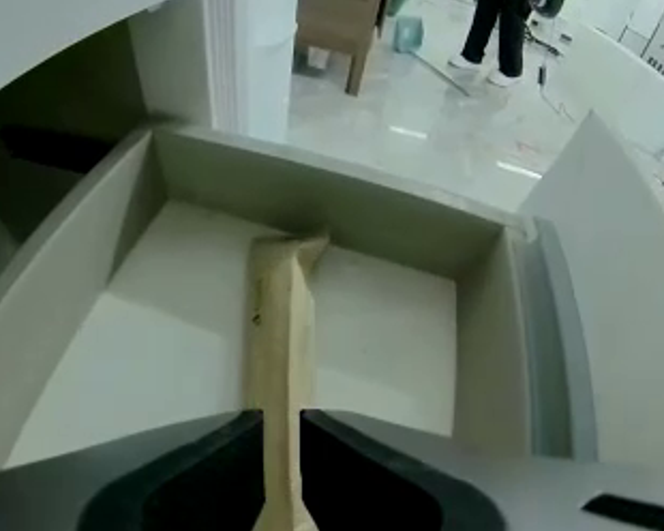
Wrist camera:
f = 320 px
* **camera-to-open drawer near (468, 221) distance:** 6.9 inches.
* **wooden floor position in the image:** Not visible.
* **camera depth of pixel (495, 142):** 58.8 inches.
* **straight-line distance pixel (204, 405) to pixel (187, 24):** 7.5 inches.
